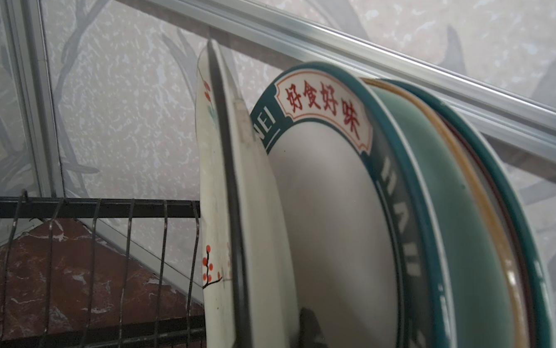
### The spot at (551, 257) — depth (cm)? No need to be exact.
The depth is 26 centimetres.

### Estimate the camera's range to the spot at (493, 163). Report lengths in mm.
That's 96 millimetres.

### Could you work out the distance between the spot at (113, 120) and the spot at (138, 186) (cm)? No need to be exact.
They're about 10 centimetres apart.

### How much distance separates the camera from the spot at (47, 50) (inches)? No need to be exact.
Depth: 16 inches.

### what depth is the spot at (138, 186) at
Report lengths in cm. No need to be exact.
Close to 45 centimetres.

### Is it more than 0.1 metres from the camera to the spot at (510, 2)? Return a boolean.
True

